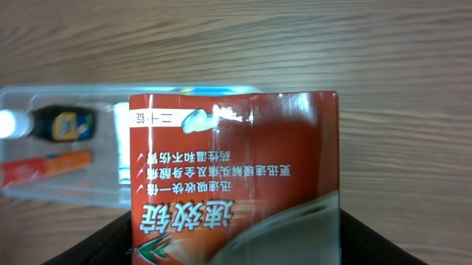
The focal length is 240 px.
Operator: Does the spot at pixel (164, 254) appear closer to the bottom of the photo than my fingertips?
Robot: yes
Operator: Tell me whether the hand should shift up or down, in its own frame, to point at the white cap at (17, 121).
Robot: down
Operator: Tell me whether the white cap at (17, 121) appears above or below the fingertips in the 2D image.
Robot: above
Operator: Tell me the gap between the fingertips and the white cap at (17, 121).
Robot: 29.7 centimetres
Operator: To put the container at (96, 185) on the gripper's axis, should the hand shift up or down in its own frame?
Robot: down
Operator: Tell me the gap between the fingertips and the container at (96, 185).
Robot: 36.3 centimetres
